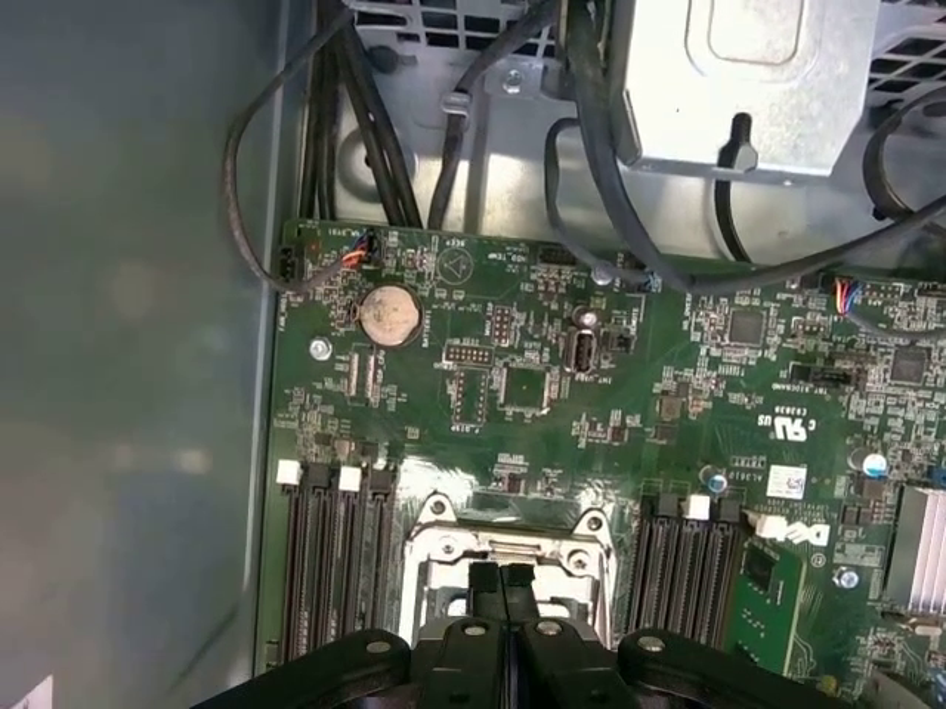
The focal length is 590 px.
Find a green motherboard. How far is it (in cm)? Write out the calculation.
Pixel: (478, 370)
Edge pixels: (269, 445), (931, 475)
Size in the image = √((931 − 269)² + (475 − 445)²) = 663 px
Real size ≈ 23.5 cm
Distance from the camera = focal length × real size / size in the image = 590 × 23.5 / 663 = 20.9 cm
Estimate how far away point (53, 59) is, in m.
0.096
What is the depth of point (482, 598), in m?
0.132
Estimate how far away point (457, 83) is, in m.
0.211
